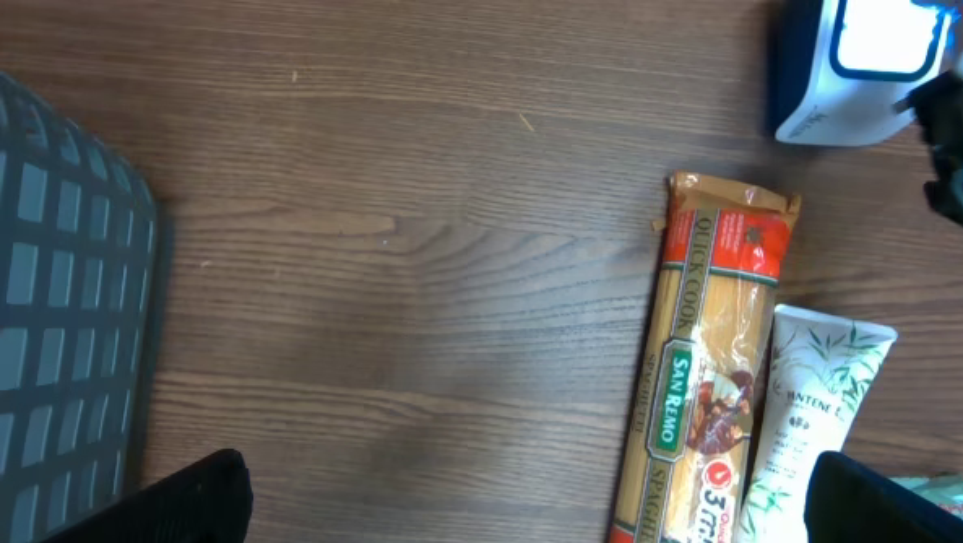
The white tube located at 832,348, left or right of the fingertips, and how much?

21.3 cm right

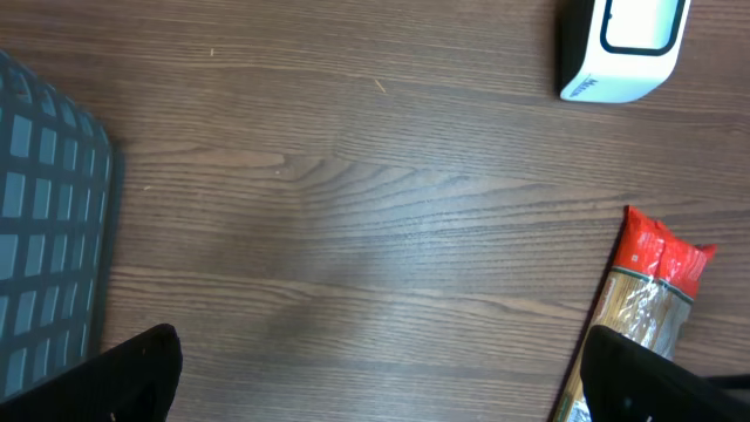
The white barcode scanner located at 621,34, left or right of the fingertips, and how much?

22.4 cm right

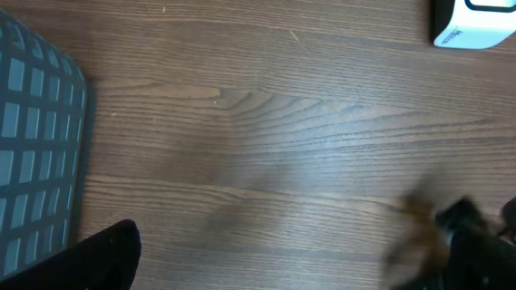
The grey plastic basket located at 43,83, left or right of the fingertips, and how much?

22.7 cm left

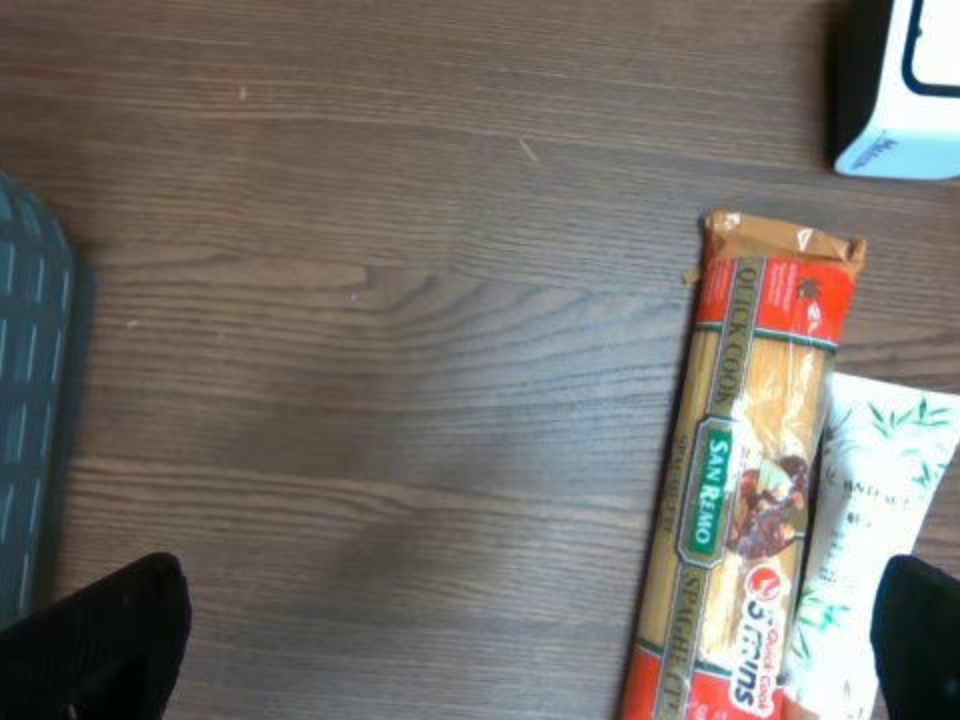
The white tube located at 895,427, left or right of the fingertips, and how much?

20.8 cm right

